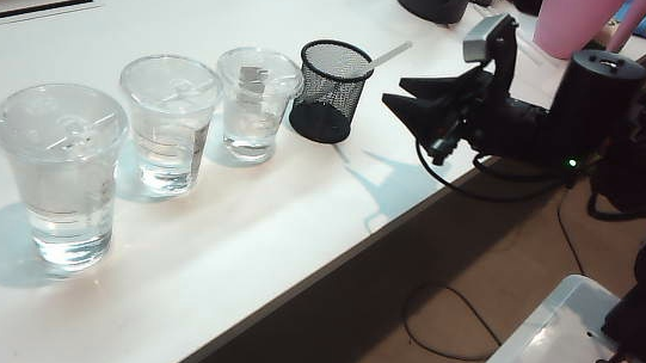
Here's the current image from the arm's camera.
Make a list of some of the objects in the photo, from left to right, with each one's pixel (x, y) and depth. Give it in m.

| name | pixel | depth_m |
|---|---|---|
| clear plastic cup | [173, 98] | 0.503 |
| clear plastic cup | [259, 84] | 0.567 |
| black mesh pen holder | [334, 73] | 0.673 |

